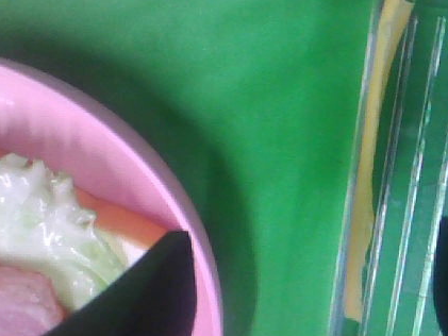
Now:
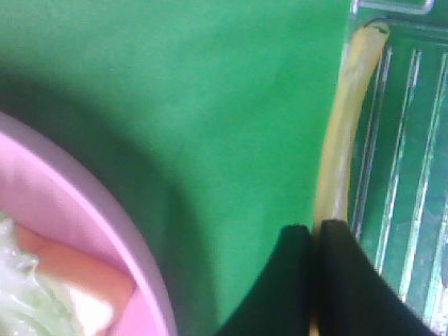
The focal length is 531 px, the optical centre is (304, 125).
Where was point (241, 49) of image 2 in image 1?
[275, 21]
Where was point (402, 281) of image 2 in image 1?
[430, 240]
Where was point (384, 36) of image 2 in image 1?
[410, 5]
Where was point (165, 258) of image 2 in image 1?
[207, 219]
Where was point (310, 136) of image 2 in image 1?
[341, 102]
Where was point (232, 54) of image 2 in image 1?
[267, 26]
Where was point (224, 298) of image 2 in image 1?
[261, 256]
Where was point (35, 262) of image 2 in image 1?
[93, 217]
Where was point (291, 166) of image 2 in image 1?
[323, 131]
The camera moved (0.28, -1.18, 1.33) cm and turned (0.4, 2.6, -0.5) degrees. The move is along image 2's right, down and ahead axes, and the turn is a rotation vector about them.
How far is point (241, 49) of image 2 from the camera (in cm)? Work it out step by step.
In image 1: (275, 21)
Lens distortion: small
Without the rotation = (275, 21) rotated by (-0.4, -2.6, 0.5) degrees = (252, 24)
Parallax in y = 24 - 49 = -25 px
Pixels from centre = 24 - 125 = -101 px
Depth = (focal length * move down - pixels from centre * move ahead) / parallax = (531 * (-1.18) - (-101) * 1.33) / (-25) = (-626.58 - (-134.33)) / (-25) = -492.25 / (-25) = 19.7 cm
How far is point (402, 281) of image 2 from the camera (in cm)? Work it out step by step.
In image 1: (430, 240)
Lens distortion: small
Without the rotation = (430, 240) rotated by (-0.4, -2.6, 0.5) degrees = (404, 244)
Parallax in y = 244 - 281 = -37 px
Pixels from centre = 244 - 125 = 119 px
Depth = (focal length * move down - pixels from centre * move ahead) / parallax = (531 * (-1.18) - 119 * 1.33) / (-37) = (-626.58 - 158.27) / (-37) = -784.85 / (-37) = 21.2 cm
